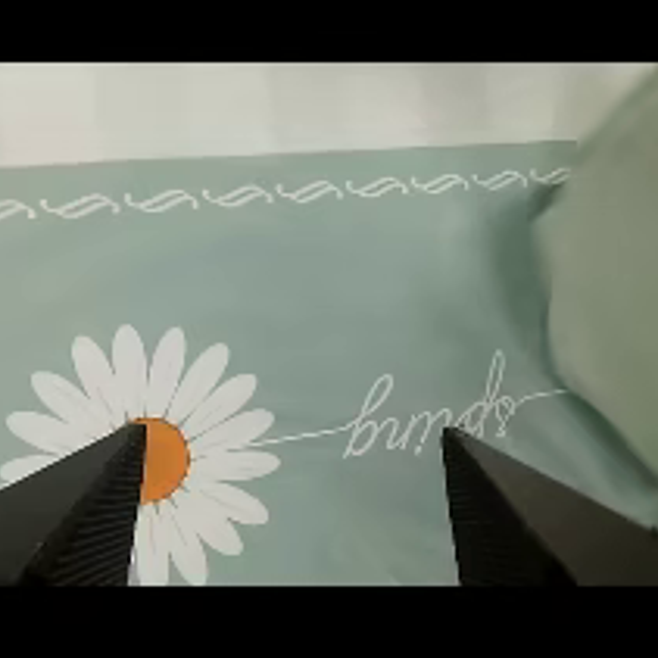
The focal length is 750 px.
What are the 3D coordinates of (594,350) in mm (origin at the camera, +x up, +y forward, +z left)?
(-12, 411, -144)

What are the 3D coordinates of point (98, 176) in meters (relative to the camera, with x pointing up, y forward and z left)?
(0.066, 0.321, 0.099)

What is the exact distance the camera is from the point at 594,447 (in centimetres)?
41.1

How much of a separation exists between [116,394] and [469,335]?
17.6 cm

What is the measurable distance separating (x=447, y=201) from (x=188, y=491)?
190 millimetres

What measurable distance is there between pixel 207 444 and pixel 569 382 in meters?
0.20

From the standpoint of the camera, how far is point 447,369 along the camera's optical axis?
0.38m

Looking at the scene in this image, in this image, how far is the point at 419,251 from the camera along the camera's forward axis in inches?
14.74

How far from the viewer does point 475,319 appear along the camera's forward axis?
15.18 inches

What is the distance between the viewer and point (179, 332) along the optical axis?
33.3 cm

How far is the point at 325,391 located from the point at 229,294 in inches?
2.57

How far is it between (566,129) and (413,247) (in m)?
0.11

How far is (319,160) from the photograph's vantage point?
14.02 inches

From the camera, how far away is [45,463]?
0.31 metres

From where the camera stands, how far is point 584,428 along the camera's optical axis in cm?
40.9

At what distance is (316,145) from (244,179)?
0.04m

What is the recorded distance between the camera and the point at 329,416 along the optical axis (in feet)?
1.17

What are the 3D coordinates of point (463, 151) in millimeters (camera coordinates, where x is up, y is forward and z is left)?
(90, 383, -68)
